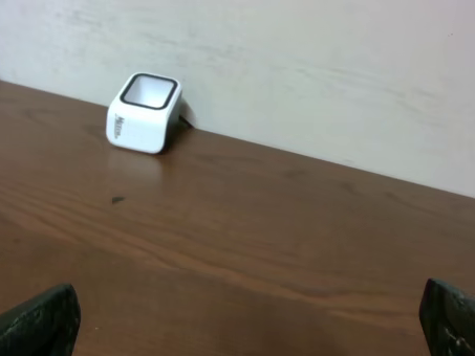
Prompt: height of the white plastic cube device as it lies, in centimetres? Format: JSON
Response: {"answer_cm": 8.4}

